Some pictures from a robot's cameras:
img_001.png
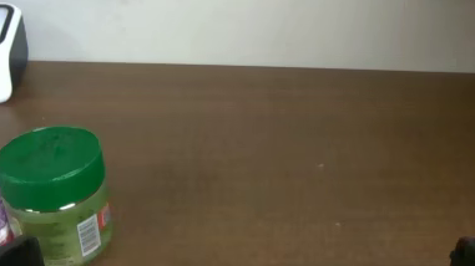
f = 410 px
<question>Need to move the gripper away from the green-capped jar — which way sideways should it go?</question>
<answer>Right</answer>
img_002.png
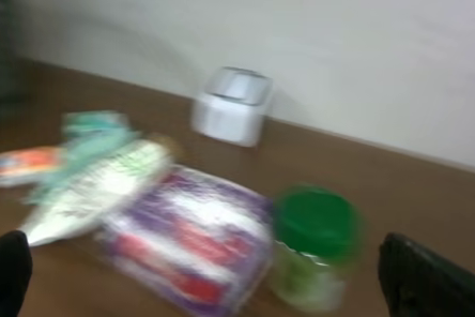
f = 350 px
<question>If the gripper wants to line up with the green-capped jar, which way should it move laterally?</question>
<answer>Right</answer>
